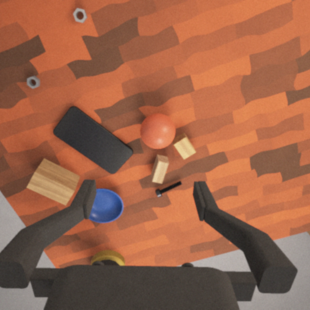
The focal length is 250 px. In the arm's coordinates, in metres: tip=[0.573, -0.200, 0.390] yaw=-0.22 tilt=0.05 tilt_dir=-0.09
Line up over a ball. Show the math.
Ball: pixel (157, 131)
Going straight down, the gripper lands at: (136, 85)
Error right in the picture ≈ 0.035 m
Error up in the picture ≈ -0.066 m
Picture right, in the arm's axes = (cos(yaw), sin(yaw)) = (cos(-0.22), sin(-0.22)) = (0.976, -0.218)
Picture up, in the arm's axes = (-sin(yaw), cos(yaw)) = (0.218, 0.976)
Move = error right · picture right + error up · picture up = 0.035 · (0.976, -0.218) + (-0.066) · (0.218, 0.976) = (0.020, -0.072) m
New position = tip + move = (0.573, -0.200) + (0.020, -0.072) = (0.593, -0.272) m
Distance to move = √(0.020² + (-0.072)²) = 0.075 m
Lined up to begin with (within 0.02 m)? 0.075 ≥ 0.02, so no
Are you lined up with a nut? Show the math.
Nut: pixel (76, 17)
Going straight down, the gripper lands at: (136, 85)
Error right in the picture ≈ -0.099 m
Error up in the picture ≈ 0.111 m
Picture right, in the arm's axes = (cos(yaw), sin(yaw)) = (cos(-0.22), sin(-0.22)) = (0.976, -0.218)
Picture up, in the arm's axes = (-sin(yaw), cos(yaw)) = (0.218, 0.976)
Move = error right · picture right + error up · picture up = -0.099 · (0.976, -0.218) + 0.111 · (0.218, 0.976) = (-0.072, 0.130) m
New position = tip + move = (0.573, -0.200) + (-0.072, 0.130) = (0.501, -0.070) m
Distance to move = √((-0.072)² + 0.130²) = 0.149 m
Lined up (within 0.02 m)? 0.149 ≥ 0.02, so no
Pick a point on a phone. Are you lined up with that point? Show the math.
Phone: pixel (92, 140)
Going straight down, the gripper lands at: (136, 85)
Error right in the picture ≈ -0.089 m
Error up in the picture ≈ -0.107 m
Picture right, in the arm's axes = (cos(yaw), sin(yaw)) = (cos(-0.22), sin(-0.22)) = (0.976, -0.218)
Picture up, in the arm's axes = (-sin(yaw), cos(yaw)) = (0.218, 0.976)
Move = error right · picture right + error up · picture up = -0.089 · (0.976, -0.218) + (-0.107) · (0.218, 0.976) = (-0.110, -0.085) m
New position = tip + move = (0.573, -0.200) + (-0.110, -0.085) = (0.463, -0.285) m
Distance to move = √((-0.110)² + (-0.085)²) = 0.139 m
Lined up (within 0.02 m)? 0.139 ≥ 0.02, so no
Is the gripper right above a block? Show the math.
Block: pixel (183, 146)
Going straight down, the gripper lands at: (136, 85)
Error right in the picture ≈ 0.094 m
Error up in the picture ≈ -0.112 m
Picture right, in the arm's axes = (cos(yaw), sin(yaw)) = (cos(-0.22), sin(-0.22)) = (0.976, -0.218)
Picture up, in the arm's axes = (-sin(yaw), cos(yaw)) = (0.218, 0.976)
Move = error right · picture right + error up · picture up = 0.094 · (0.976, -0.218) + (-0.112) · (0.218, 0.976) = (0.067, -0.130) m
New position = tip + move = (0.573, -0.200) + (0.067, -0.130) = (0.640, -0.330) m
Distance to move = √(0.067² + (-0.130)²) = 0.146 m
Lined up (within 0.02 m)? 0.146 ≥ 0.02, so no
